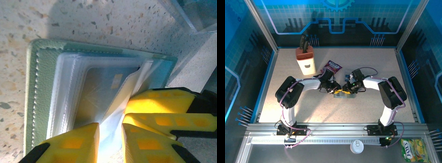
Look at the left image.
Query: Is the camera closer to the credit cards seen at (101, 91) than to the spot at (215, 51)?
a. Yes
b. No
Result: a.
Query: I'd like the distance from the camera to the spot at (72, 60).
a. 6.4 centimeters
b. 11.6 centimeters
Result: a.
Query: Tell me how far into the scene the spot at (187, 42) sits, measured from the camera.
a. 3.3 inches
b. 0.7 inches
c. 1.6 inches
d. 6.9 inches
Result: d.
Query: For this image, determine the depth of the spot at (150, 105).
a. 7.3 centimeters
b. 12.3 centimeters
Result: b.
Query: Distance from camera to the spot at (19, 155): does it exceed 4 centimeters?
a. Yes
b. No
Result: a.
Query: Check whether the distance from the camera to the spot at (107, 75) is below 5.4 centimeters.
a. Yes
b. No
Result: b.
